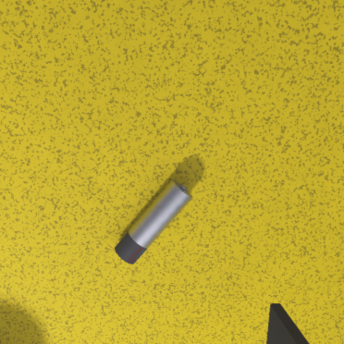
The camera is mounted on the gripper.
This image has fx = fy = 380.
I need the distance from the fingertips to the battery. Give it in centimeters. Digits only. 9.3
